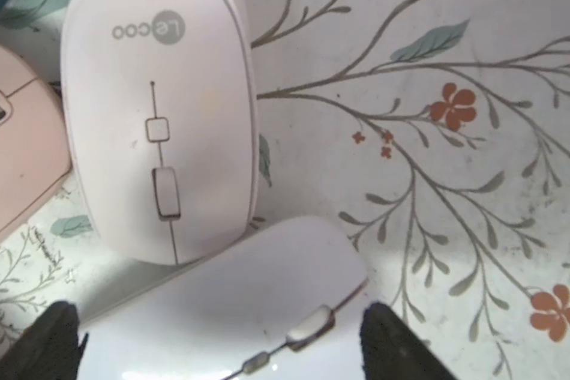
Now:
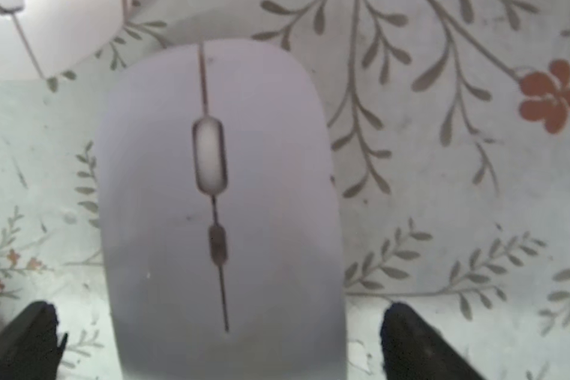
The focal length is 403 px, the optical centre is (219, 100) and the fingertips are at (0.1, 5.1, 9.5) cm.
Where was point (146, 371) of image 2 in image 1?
out of view
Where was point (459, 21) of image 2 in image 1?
[487, 246]
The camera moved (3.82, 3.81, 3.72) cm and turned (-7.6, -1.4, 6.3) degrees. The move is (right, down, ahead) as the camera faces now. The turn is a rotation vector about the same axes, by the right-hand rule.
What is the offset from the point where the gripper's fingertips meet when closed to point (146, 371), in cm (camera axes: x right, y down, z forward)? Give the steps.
Same point in image 1: out of view, so can't triangulate
Depth by eye ≈ 8.7 cm
Right of the camera ≈ -1.6 cm
Down from the camera ≈ 5.4 cm
Offset = (right, down, depth) − fingertips = (-1.6, 5.4, 8.7) − (0.1, 5.1, 9.5) = (-1.7, 0.3, -0.8) cm
Would the fingertips close on that exact spot? yes
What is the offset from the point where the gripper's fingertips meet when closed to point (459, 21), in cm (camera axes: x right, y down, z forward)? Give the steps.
Same point in image 1: (487, 246)
Lens distortion: small, but non-square pixels can throw off triangulation
Depth by eye ≈ 10.8 cm
Right of the camera = (x − centre x) × depth ÷ focal length = (459 − 219) × 10.8 ÷ 403 = 6.4 cm
Down from the camera = (y − centre y) × depth ÷ focal length = (21 − 100) × 10.8 ÷ 403 = -2.1 cm
Offset = (right, down, depth) − fingertips = (6.4, -2.1, 10.8) − (0.1, 5.1, 9.5) = (6.3, -7.2, 1.3) cm
Would the fingertips close on that exact spot? no
